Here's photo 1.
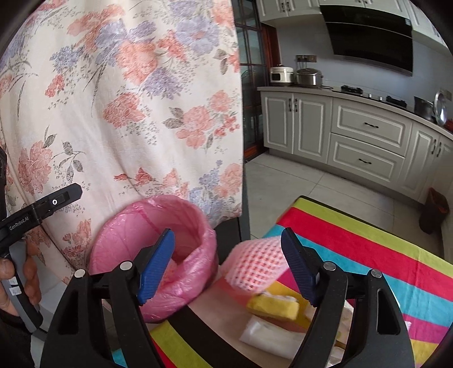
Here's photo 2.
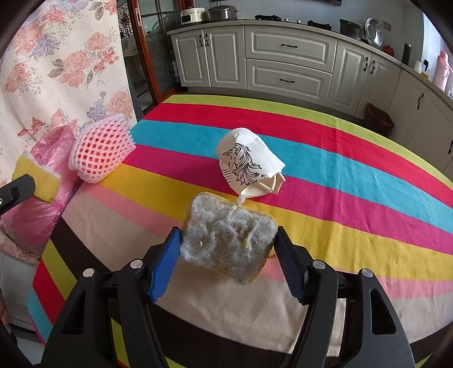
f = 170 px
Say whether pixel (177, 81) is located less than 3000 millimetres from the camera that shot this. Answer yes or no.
Yes.

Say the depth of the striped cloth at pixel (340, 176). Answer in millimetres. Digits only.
183

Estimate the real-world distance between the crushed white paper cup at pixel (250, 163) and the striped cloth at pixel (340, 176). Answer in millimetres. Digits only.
132

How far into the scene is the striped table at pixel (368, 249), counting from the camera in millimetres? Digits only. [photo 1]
248

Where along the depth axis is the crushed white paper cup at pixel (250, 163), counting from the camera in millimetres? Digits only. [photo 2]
131

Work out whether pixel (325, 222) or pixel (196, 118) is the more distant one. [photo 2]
pixel (196, 118)

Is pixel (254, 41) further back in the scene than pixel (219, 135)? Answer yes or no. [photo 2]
Yes.

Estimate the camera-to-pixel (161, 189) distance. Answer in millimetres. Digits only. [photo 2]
193

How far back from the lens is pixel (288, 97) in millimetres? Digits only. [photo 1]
1423

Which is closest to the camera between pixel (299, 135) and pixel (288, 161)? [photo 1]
pixel (299, 135)

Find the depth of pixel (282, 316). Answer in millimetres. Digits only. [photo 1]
163

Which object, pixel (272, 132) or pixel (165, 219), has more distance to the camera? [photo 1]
pixel (272, 132)

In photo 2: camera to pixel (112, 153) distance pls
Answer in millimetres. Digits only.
197

